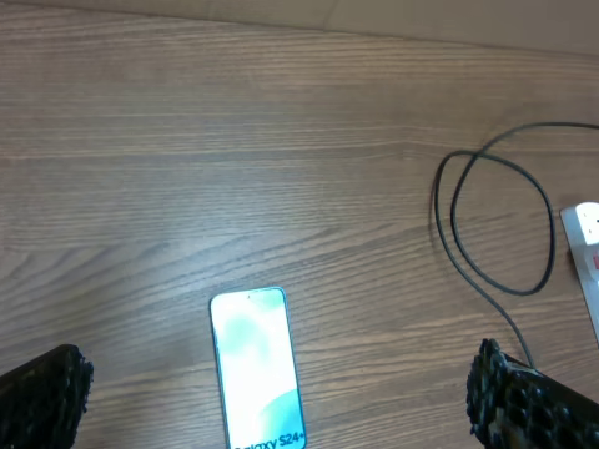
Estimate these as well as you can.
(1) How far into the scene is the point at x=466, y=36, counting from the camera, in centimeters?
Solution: 58.6
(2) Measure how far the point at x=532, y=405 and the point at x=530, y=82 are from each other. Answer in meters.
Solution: 0.687
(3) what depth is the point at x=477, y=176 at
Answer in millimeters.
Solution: 553
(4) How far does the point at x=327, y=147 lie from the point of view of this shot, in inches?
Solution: 19.0
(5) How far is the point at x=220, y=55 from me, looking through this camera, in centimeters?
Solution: 46.0
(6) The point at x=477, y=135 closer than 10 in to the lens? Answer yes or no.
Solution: no
